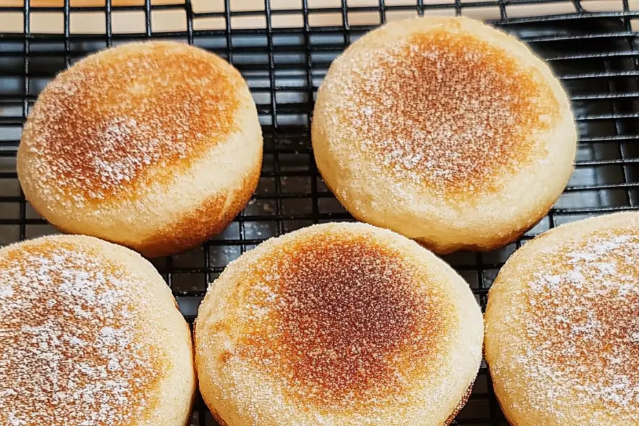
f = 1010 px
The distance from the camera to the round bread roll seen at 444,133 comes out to 14.0 in.
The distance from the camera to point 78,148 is 13.9 in.
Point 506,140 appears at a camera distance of 13.9 in.
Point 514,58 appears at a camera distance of 14.6 in.
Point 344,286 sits 13.1 in from the camera.
